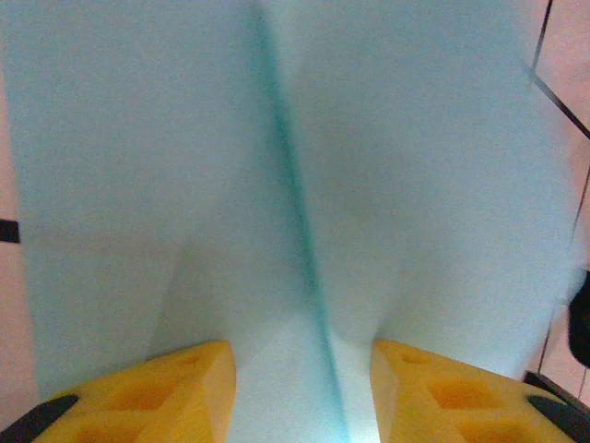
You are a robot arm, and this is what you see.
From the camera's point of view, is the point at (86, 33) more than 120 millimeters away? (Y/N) N
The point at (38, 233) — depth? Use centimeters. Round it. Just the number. 7
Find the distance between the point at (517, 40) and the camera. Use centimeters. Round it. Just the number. 15
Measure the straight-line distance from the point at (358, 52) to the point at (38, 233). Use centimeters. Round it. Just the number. 9
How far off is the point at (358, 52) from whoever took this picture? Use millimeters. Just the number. 102
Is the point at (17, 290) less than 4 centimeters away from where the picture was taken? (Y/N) N
